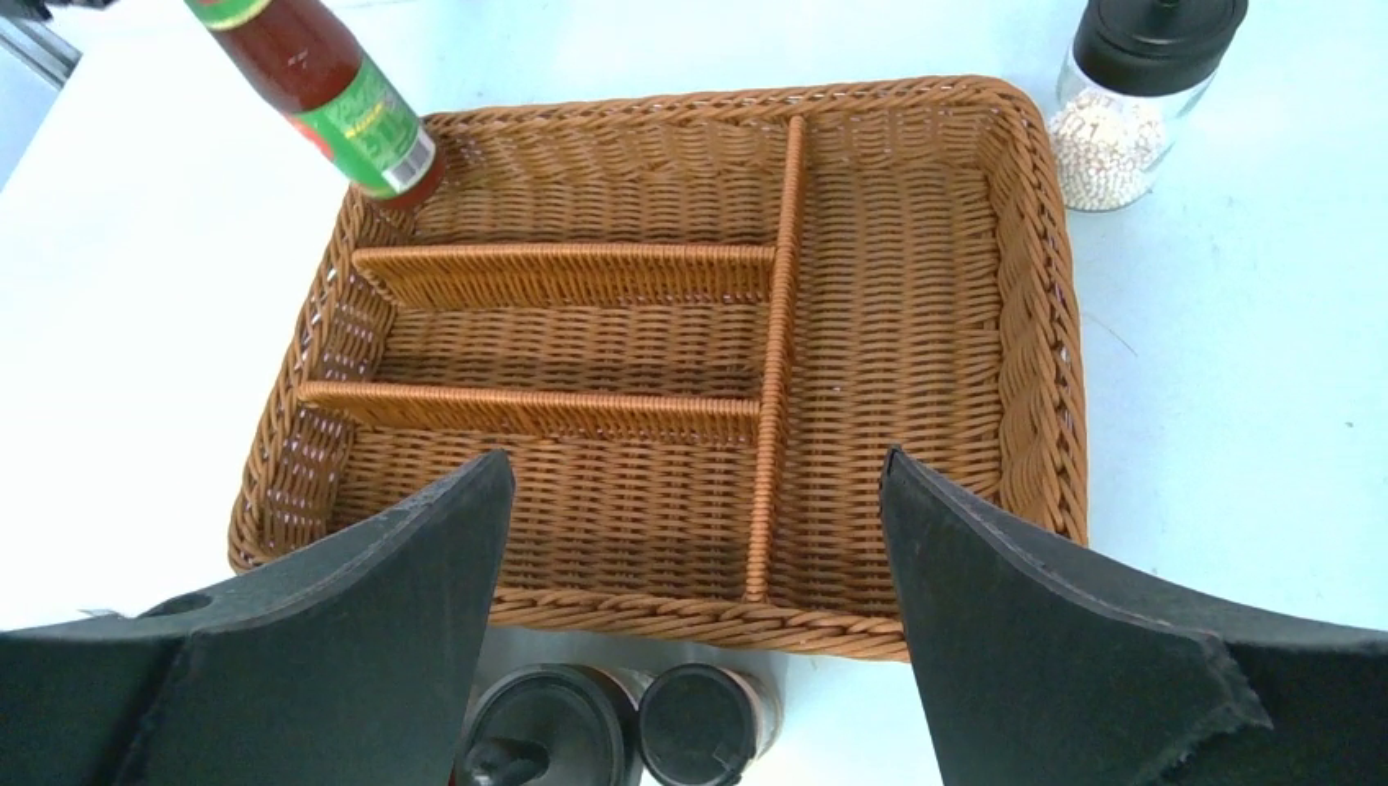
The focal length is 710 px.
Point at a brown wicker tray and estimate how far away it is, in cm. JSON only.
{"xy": [711, 290], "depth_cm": 39.5}
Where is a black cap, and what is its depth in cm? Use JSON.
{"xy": [1149, 41], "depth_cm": 30.5}
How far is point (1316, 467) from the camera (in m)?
0.319
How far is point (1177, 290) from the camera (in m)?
0.365
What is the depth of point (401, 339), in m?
0.446
